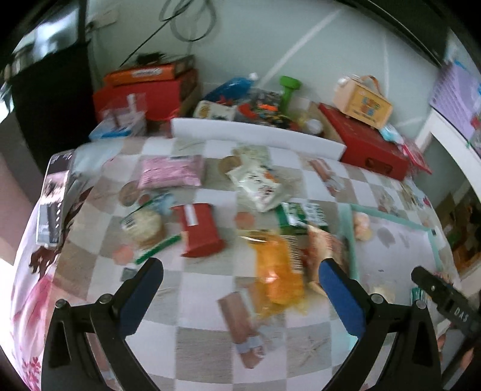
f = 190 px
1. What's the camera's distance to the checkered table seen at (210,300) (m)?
0.19m
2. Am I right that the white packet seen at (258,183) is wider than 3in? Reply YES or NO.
NO
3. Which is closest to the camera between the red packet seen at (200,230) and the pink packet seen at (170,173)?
the red packet
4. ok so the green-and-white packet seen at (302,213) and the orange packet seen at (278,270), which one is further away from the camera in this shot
the green-and-white packet
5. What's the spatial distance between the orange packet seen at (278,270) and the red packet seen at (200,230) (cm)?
10cm
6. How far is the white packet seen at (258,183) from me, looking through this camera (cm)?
28cm
